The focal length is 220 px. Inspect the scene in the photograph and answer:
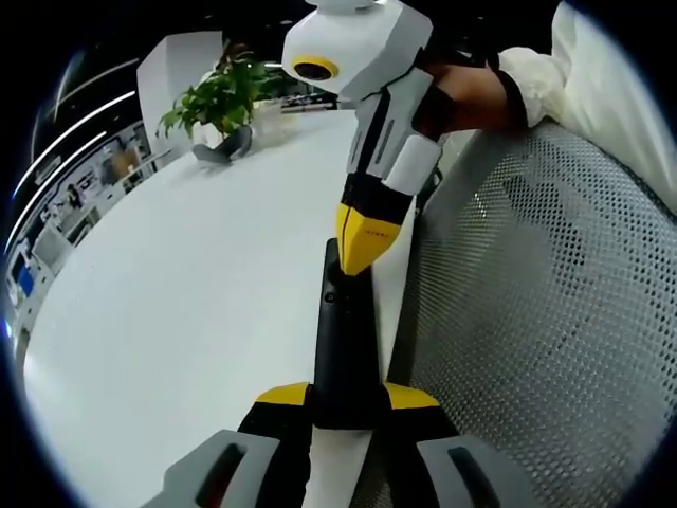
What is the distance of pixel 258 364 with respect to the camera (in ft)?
0.444

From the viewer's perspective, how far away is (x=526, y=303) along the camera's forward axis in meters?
0.089

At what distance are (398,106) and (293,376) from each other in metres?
0.169

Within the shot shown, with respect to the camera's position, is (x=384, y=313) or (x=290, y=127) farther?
(x=290, y=127)

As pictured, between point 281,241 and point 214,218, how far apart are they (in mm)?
142

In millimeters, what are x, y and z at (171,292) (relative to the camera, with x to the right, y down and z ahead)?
(-188, 23, 180)

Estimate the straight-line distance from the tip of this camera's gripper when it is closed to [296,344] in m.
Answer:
0.041

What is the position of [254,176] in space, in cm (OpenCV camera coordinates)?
(-18.1, -18.0, 37.0)

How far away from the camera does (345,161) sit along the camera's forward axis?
385 millimetres

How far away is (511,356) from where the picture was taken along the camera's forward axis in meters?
0.086

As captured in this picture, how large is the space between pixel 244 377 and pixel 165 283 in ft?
0.533

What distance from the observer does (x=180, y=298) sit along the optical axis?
17.5cm

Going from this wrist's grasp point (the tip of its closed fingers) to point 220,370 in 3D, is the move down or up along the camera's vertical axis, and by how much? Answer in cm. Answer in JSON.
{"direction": "down", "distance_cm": 2.1}

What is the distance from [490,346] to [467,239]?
0.266ft

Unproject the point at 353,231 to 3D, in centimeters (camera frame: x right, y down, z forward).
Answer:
(0.2, -2.3, 12.7)

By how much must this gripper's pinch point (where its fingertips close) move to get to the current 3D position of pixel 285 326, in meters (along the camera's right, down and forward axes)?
(-0.045, -0.010, 0.032)

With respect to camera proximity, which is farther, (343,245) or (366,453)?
(343,245)

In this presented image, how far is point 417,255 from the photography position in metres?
0.193

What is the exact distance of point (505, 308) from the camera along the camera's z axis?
0.102 meters

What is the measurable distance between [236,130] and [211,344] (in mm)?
597

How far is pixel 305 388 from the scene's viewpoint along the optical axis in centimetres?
9.3

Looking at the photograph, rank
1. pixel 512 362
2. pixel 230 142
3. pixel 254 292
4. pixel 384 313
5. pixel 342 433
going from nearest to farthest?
pixel 512 362 → pixel 342 433 → pixel 384 313 → pixel 254 292 → pixel 230 142

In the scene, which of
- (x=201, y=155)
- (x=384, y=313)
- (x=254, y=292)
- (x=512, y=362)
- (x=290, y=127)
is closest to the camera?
(x=512, y=362)

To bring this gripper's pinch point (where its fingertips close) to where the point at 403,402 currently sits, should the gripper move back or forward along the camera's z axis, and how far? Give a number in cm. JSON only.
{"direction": "back", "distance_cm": 4.2}

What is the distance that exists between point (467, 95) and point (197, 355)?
0.863 feet

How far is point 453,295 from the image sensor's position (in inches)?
5.59

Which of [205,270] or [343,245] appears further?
[205,270]
